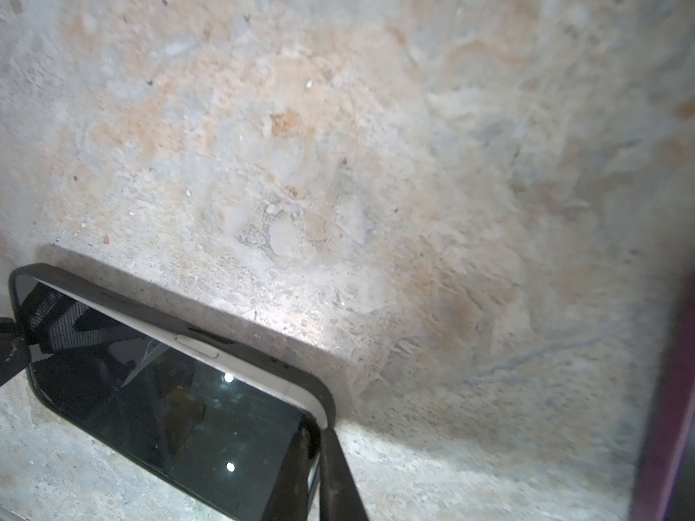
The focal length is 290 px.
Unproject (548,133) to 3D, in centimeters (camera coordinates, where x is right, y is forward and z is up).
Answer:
(4.7, 7.9, 2.8)

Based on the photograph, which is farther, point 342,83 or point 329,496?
point 342,83

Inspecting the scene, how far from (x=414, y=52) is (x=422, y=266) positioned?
0.052m

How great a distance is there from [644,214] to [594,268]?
0.014 m

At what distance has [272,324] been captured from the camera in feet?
0.336

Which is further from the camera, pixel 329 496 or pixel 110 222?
pixel 110 222

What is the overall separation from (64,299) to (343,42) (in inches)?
5.30

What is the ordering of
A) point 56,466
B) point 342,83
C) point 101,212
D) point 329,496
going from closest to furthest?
point 329,496 → point 342,83 → point 101,212 → point 56,466

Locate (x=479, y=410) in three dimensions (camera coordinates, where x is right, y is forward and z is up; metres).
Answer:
(0.040, 0.095, -0.044)

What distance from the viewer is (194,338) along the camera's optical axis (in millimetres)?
99

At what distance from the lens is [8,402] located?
0.146 metres

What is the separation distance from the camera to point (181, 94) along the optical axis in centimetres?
9.2

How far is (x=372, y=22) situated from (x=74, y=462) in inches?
9.66

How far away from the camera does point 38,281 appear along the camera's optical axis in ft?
0.340

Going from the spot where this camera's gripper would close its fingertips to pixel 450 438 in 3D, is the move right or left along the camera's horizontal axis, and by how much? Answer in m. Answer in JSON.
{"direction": "right", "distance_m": 0.048}

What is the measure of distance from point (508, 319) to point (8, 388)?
0.259m

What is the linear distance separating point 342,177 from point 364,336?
48 millimetres

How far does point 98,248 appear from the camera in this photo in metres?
0.110

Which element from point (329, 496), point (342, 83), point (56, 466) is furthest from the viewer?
point (56, 466)

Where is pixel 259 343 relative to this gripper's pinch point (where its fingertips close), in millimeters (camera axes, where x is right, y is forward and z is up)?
(-19, 15, 27)

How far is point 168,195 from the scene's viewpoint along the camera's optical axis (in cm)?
9.9

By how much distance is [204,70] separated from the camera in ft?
0.292

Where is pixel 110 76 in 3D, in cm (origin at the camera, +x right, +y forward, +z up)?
(-8.2, 9.4, 5.9)

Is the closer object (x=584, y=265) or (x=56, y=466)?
(x=584, y=265)

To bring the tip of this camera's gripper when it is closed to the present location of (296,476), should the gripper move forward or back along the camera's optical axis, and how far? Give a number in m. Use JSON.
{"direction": "back", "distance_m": 0.021}

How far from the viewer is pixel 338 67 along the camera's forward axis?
83mm

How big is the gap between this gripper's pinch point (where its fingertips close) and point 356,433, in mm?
23
